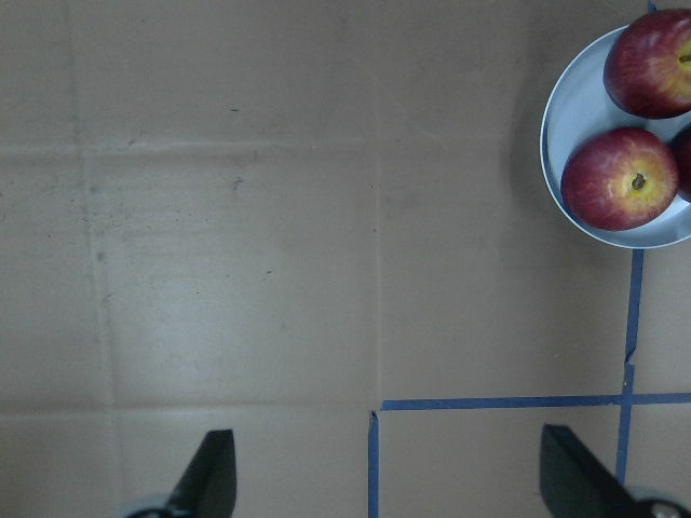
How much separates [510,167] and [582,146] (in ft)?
0.204

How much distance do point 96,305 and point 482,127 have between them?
0.373 meters

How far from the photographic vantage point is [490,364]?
0.461 m

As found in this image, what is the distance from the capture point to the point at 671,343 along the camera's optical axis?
0.460 metres

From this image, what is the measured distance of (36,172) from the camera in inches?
16.86

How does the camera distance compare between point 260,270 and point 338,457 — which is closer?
point 260,270

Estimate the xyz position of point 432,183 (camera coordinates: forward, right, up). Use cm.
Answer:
(43.3, 7.4, 6.6)

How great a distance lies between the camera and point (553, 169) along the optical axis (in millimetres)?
427

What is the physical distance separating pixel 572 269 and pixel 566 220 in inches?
1.75

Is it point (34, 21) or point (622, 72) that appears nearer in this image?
point (622, 72)

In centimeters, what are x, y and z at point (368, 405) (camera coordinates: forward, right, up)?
(46.6, 2.0, -13.5)

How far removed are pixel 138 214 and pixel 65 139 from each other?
86 mm

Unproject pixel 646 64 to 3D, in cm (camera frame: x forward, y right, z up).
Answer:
(35.6, 21.4, 14.1)

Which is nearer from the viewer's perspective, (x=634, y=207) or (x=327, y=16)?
(x=634, y=207)

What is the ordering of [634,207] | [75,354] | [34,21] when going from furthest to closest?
[75,354] > [34,21] > [634,207]

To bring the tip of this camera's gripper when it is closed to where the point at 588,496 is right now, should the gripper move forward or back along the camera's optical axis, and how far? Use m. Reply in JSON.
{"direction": "back", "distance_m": 0.045}

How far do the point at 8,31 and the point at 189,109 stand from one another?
0.159 m

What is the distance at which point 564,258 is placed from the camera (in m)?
0.445

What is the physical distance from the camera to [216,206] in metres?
0.435

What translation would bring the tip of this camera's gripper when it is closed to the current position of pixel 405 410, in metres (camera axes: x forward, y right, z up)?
(0.307, 0.042, -0.082)

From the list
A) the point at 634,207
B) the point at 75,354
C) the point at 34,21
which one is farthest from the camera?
the point at 75,354

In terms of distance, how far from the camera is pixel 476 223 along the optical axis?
1.442 ft

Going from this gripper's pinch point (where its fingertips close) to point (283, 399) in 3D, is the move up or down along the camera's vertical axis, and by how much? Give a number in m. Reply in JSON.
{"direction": "down", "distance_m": 0.071}

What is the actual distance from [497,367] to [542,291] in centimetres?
8.0

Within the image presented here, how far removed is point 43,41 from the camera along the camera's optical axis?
0.411 m

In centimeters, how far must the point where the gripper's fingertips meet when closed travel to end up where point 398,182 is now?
30.1

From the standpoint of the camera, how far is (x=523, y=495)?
1.586 feet
